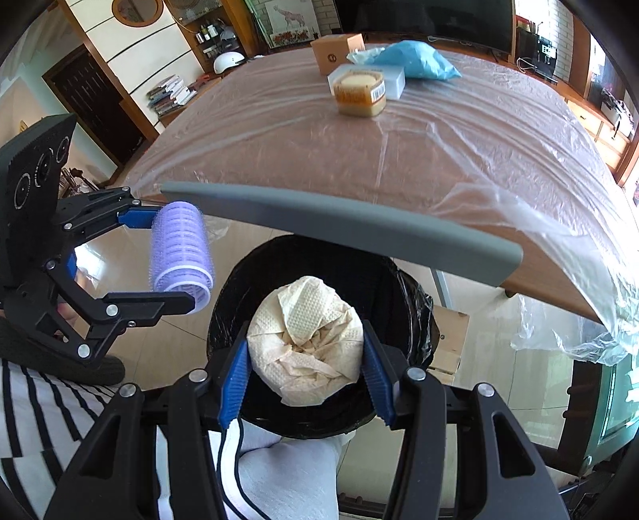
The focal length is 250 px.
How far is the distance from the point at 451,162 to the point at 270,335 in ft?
0.571

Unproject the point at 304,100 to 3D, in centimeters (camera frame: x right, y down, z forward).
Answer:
(-0.5, -19.6, 23.8)

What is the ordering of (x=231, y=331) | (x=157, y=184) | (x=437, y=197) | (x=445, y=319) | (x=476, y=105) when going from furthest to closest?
(x=445, y=319) > (x=231, y=331) > (x=157, y=184) > (x=476, y=105) > (x=437, y=197)

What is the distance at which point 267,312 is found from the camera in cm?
10.9

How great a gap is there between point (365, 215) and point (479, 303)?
98.5cm

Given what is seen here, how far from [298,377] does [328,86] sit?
1.025 feet

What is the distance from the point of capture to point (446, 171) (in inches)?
5.89

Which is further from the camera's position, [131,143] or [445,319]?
[131,143]

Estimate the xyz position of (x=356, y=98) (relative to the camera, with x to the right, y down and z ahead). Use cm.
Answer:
(4.3, -15.4, 18.0)

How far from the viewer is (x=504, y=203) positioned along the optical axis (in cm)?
12.7

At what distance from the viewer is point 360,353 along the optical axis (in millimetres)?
102

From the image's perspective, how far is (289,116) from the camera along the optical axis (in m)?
0.228

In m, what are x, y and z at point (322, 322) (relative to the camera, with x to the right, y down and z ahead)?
(0.006, 0.024, 0.107)

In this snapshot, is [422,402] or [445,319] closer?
[422,402]

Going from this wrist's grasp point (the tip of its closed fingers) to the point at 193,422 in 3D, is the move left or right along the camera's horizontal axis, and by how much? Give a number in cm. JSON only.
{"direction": "left", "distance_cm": 3.3}

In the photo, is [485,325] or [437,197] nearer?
[437,197]

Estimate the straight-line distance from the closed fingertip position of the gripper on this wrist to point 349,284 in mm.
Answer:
158

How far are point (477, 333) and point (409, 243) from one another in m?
0.938

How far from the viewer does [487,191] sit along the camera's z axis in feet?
0.441

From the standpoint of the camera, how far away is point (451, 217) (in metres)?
0.134

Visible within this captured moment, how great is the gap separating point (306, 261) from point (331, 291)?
185mm

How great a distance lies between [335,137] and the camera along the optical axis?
192 millimetres

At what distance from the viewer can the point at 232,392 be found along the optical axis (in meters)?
0.077

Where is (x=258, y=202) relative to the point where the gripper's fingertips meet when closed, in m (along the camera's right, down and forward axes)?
(-0.034, -0.080, 0.027)

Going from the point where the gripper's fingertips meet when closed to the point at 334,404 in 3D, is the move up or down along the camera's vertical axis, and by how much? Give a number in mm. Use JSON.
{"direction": "down", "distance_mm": 103}

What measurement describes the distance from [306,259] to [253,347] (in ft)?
0.669

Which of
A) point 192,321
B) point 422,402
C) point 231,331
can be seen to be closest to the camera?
point 422,402
